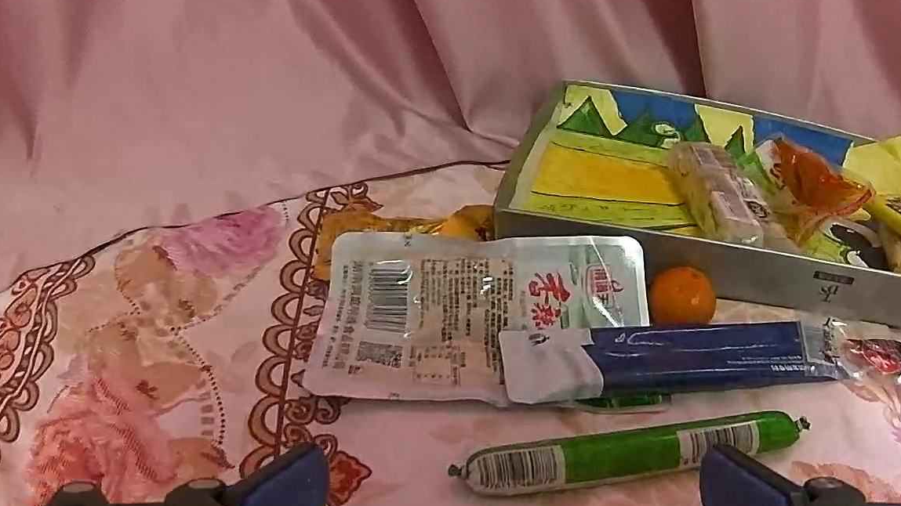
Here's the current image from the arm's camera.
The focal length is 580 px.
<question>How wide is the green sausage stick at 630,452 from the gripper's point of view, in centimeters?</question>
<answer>Roughly 1.8cm</answer>
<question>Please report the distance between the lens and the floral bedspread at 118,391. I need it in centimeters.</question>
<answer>Roughly 21.3cm</answer>
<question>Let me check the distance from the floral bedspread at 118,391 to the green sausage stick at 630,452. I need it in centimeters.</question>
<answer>Roughly 21.8cm</answer>
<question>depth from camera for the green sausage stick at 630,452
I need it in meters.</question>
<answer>Roughly 0.206m</answer>
